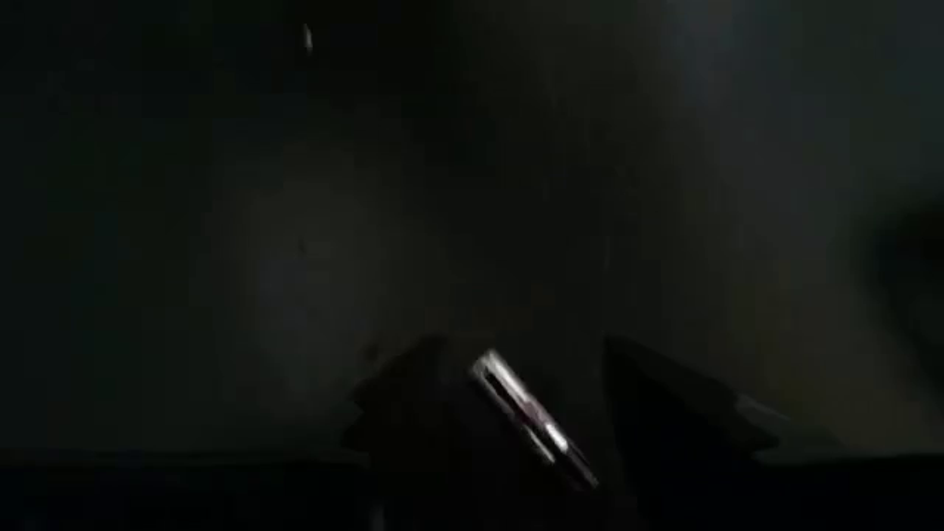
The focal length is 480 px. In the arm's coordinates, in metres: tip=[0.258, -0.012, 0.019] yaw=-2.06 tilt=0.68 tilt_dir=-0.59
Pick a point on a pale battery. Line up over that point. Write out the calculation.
Pale battery: at (519, 413)
Going straight down, the gripper lands at: (504, 364)
Offset right in the picture ≈ 0.004 m
Offset up in the picture ≈ -0.014 m
Picture right, in the arm's axes = (cos(yaw), sin(yaw)) = (cos(-2.06), sin(-2.06)) = (-0.470, -0.883)
Picture up, in the arm's axes = (-sin(yaw), cos(yaw)) = (0.883, -0.470)
Move = offset right × picture right + offset up × picture up = 0.004 × (-0.470, -0.883) + (-0.014) × (0.883, -0.470) = (-0.014, 0.003) m
Goal = tip + move = (0.258, -0.012) + (-0.014, 0.003) = (0.244, -0.009) m
Distance to move = √((-0.014)² + 0.003²) = 0.014 m
Lined up before moving (within 0.02 m)? 0.014 < 0.02, so yes
